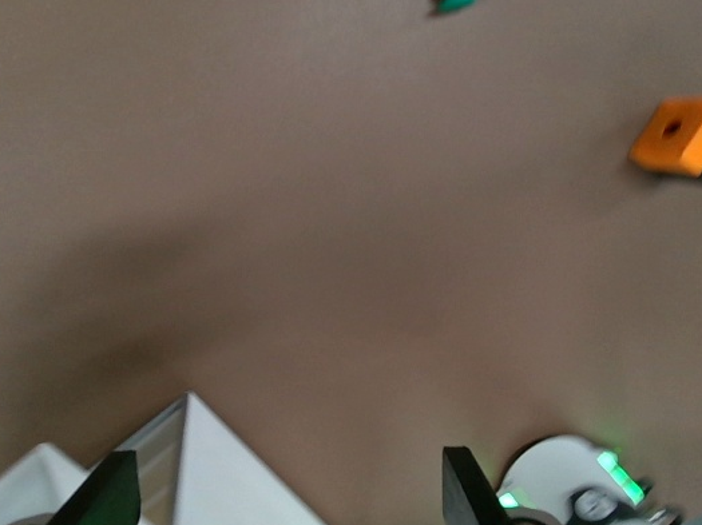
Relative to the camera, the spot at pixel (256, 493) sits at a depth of 54.5 centimetres.
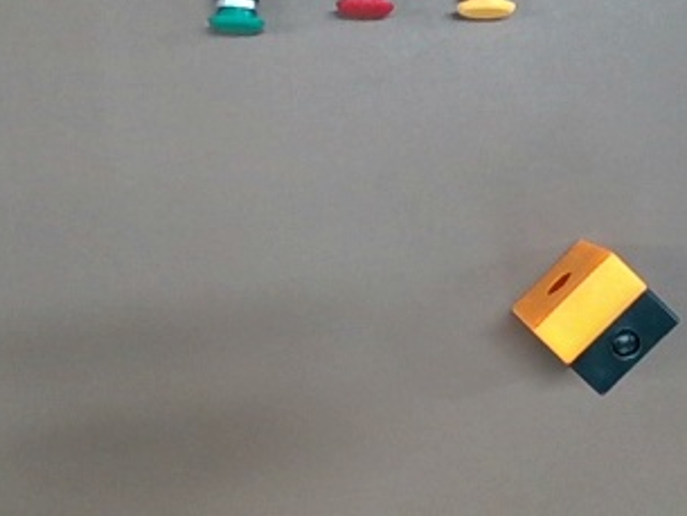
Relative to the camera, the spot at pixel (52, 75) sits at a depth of 61.2 centimetres.
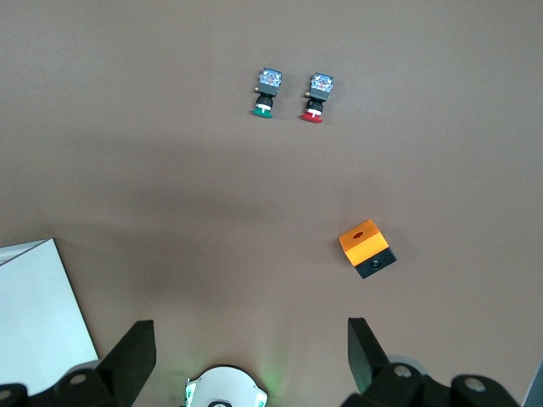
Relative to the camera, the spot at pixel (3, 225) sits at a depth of 67.6 centimetres.
